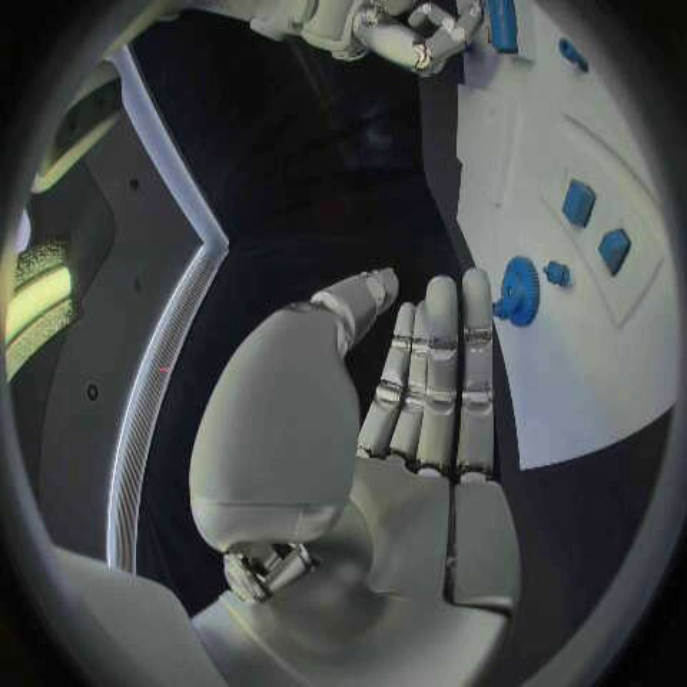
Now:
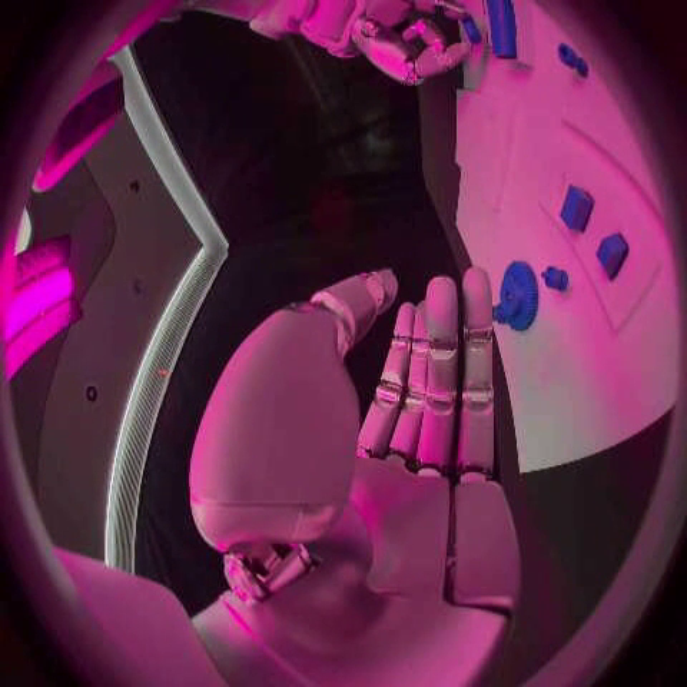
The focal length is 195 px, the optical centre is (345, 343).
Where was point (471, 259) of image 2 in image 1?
[472, 255]
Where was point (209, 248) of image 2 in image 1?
[209, 246]
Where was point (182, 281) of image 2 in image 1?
[182, 279]
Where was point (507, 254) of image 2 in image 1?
[508, 249]
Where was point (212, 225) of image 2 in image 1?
[212, 222]
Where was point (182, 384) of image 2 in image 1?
[183, 382]
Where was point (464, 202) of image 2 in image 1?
[465, 198]
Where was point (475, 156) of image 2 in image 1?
[476, 151]
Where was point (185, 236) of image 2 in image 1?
[185, 234]
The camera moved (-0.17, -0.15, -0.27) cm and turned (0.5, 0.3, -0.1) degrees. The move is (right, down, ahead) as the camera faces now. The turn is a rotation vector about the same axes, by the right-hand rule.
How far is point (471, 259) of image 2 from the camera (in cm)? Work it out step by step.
Same point in image 1: (472, 255)
Lens distortion: too large to triangulate
Depth by eye ≈ 29.9 cm
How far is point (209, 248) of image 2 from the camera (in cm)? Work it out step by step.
Same point in image 1: (209, 246)
Lens distortion: too large to triangulate
Depth by eye ≈ 127.3 cm
